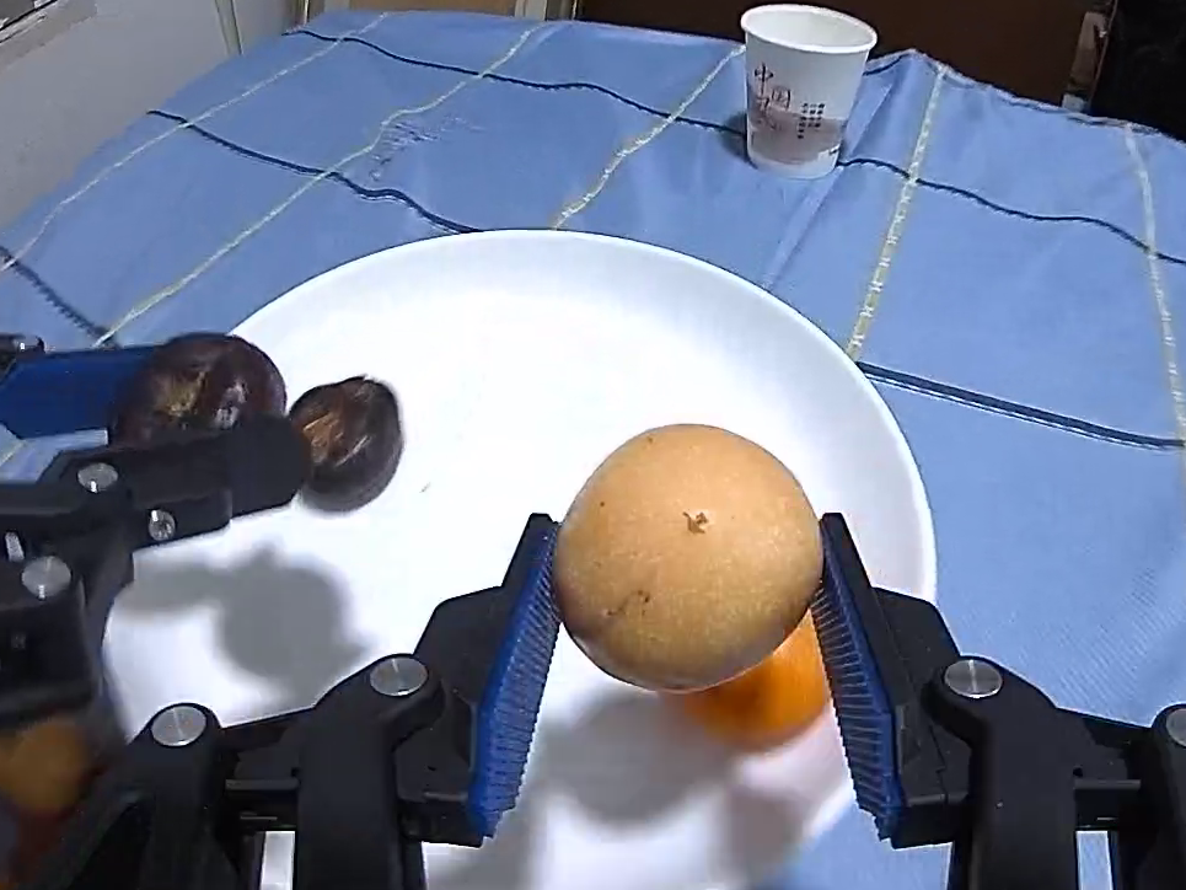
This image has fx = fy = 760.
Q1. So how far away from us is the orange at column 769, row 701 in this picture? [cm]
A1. Close to 16.7 cm.

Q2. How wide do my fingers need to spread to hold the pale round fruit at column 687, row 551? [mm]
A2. Looks like 35 mm.

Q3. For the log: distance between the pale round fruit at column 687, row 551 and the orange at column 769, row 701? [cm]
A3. About 9.8 cm apart.

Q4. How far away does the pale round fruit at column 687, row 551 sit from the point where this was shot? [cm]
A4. Roughly 9.2 cm.

